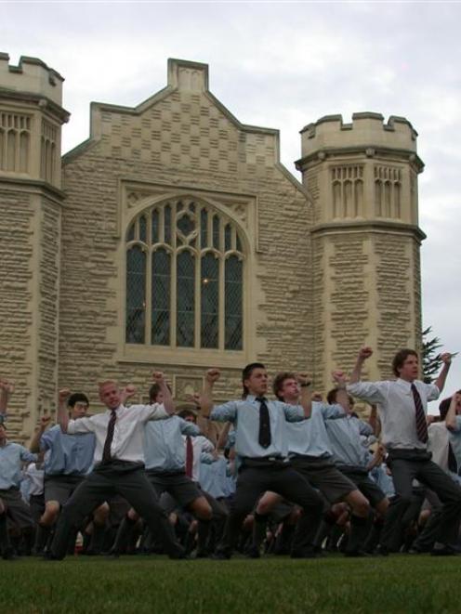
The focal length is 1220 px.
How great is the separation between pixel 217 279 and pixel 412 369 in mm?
15046

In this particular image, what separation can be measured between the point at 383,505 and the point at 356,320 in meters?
13.6

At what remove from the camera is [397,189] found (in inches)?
1030

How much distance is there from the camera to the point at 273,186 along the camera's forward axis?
26.1m

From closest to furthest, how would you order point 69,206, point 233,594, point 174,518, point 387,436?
point 233,594 → point 387,436 → point 174,518 → point 69,206

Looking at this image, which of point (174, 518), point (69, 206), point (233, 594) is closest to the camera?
point (233, 594)

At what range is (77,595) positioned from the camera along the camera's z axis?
5738mm

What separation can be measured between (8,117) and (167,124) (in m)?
3.59

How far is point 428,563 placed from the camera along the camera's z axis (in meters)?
8.48

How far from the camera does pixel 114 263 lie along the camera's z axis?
2419cm

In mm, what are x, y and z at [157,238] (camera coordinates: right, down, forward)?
(-1495, -1410, 24906)

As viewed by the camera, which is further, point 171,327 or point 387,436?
point 171,327

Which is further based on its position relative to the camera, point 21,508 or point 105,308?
point 105,308

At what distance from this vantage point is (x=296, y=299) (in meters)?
25.8

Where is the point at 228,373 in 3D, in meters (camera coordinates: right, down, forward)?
(-0.05, 1.37, 24.95)

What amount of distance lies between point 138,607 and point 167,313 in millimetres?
19640

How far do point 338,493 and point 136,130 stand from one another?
606 inches

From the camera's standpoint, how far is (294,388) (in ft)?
34.7

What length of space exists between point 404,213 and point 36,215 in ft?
26.4

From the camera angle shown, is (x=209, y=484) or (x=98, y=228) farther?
(x=98, y=228)

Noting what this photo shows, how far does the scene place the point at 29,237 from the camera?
22781 mm

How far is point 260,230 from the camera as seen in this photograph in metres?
25.7

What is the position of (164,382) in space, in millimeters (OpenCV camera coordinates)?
(-548, 621, 10016)
